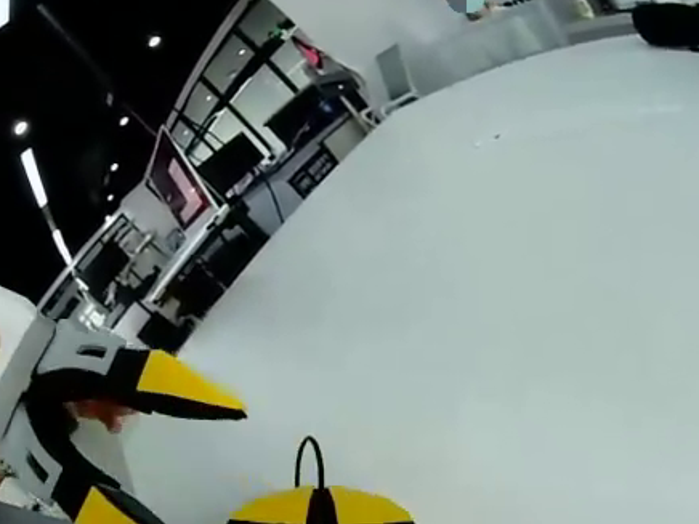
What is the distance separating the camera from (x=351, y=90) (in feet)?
6.951

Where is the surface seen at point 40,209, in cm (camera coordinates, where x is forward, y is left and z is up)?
(240.7, 314.5, 73.4)

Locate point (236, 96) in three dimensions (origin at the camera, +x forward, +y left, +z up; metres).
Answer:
(3.293, 1.186, 1.878)

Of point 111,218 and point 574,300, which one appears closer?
point 574,300

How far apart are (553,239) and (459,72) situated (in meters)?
1.798

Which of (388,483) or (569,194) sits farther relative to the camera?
(569,194)

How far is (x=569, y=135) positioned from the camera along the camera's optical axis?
305 millimetres

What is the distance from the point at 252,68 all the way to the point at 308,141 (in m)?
1.772

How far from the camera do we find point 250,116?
134.26 inches

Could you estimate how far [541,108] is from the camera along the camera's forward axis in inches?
16.05

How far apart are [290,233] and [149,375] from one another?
20.99 inches

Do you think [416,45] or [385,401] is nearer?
[385,401]

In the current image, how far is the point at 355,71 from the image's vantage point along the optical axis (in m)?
2.046

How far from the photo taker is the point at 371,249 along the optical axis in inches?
14.75

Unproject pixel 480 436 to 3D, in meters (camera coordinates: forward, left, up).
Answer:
(0.142, -0.067, -0.083)

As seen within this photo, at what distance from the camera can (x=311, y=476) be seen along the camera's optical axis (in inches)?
7.05

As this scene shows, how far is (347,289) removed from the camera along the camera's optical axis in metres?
0.337

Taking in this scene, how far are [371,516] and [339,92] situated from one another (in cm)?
240.7

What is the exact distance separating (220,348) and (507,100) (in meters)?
0.630

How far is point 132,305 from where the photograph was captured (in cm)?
288.1

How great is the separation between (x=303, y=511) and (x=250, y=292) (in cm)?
47.5

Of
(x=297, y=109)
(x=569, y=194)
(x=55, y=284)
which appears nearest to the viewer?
(x=569, y=194)

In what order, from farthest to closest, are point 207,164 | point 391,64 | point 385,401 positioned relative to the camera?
point 207,164, point 391,64, point 385,401
